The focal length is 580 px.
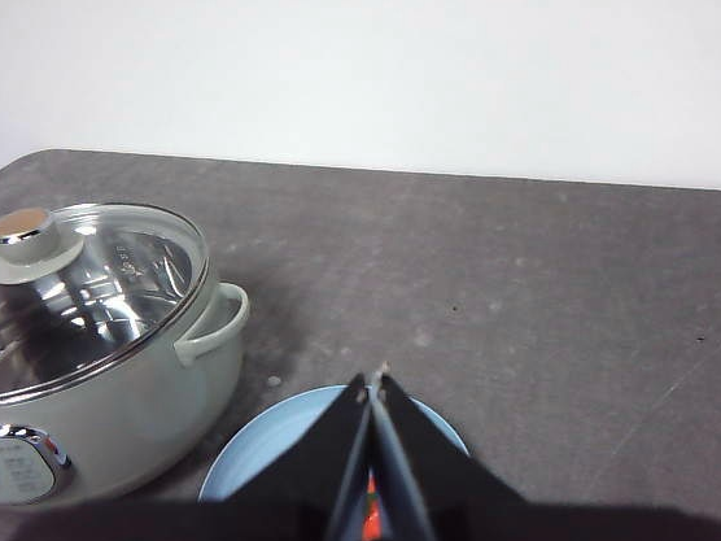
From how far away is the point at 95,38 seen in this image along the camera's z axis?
0.865m

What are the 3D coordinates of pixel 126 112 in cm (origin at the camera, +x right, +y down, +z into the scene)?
(-36.5, -24.7, 92.8)

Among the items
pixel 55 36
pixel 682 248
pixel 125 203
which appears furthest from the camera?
pixel 55 36

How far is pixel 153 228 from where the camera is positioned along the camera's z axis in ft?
1.696

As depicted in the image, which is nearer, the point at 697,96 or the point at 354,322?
the point at 354,322

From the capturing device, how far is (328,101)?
82.1 centimetres

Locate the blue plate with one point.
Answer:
(263, 452)

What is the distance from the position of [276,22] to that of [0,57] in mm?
474

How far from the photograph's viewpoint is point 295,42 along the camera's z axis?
785 mm

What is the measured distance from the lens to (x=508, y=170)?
2.638 feet

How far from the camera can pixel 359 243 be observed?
0.704m

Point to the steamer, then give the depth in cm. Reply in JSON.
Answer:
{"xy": [78, 395], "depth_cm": 37.4}

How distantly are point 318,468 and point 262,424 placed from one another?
40.3cm

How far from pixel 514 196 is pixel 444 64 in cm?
19.1

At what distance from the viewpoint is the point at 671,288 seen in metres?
0.588

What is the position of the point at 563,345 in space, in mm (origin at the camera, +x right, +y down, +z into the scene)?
(189, 70, 540)

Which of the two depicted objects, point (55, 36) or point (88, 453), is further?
point (55, 36)

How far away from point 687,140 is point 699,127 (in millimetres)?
20

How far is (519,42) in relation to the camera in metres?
0.704
